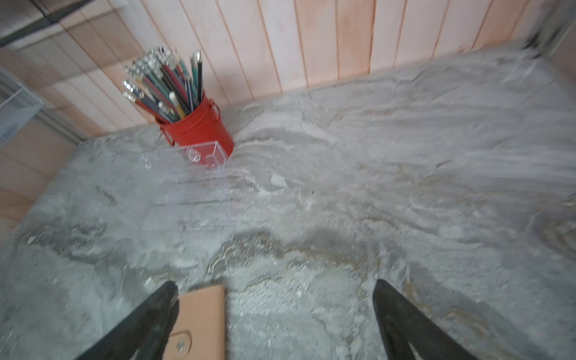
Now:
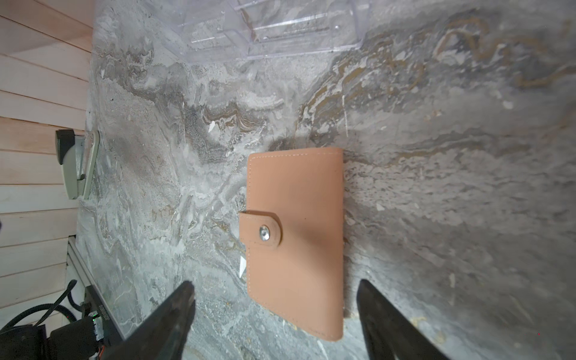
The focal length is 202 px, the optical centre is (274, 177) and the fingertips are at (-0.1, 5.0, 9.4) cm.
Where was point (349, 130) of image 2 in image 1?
[228, 276]
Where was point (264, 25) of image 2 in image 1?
[191, 225]
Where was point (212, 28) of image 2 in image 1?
[159, 221]
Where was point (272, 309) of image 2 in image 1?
out of view
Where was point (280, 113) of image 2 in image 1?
[196, 270]
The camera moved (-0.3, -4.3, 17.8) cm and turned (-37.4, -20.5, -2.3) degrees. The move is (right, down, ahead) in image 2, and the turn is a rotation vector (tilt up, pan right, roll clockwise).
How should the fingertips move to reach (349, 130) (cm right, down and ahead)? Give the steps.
Same point in image 1: (228, 276)
Lens distortion: small
Without the rotation = (228, 276) rotated by (37.4, 20.5, 2.3) degrees = (304, 135)
Parallax in x = 304 - 349 = -45 px
Pixels from centre = 304 - 274 = 30 px
Depth = (focal length · move right - pixels from centre · move ahead) / parallax = (202 · (-0.3) - 30 · 17.8) / (-45) = (-60.6 - 534) / (-45) = -594.6 / (-45) = 13.2 cm
Right of the camera ≈ 4.9 cm
Down from the camera ≈ -2.9 cm
Offset = (right, down, depth) - fingertips = (4.9, -2.9, 13.2) - (-0.1, 5.0, 9.4) = (5.0, -7.9, 3.8) cm
Between the fingers? no
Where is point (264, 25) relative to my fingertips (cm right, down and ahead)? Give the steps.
Same point in image 1: (191, 225)
Lens distortion: small, but non-square pixels can throw off triangulation
Estimated depth ≈ 17.1 cm
Right of the camera ≈ -0.8 cm
Down from the camera ≈ -12.1 cm
Offset = (right, down, depth) - fingertips = (-0.8, -12.1, 17.1) - (-0.1, 5.0, 9.4) = (-0.7, -17.1, 7.7) cm
Between the fingers? no
